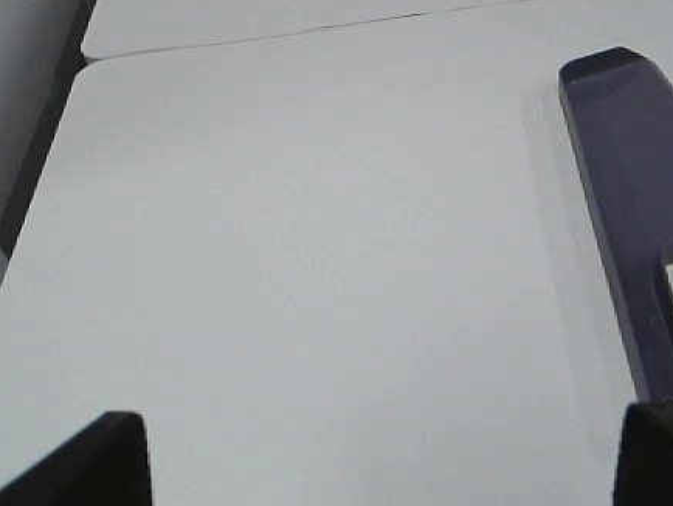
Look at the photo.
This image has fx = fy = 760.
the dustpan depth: 50.7 cm
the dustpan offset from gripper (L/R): right by 19.2 cm
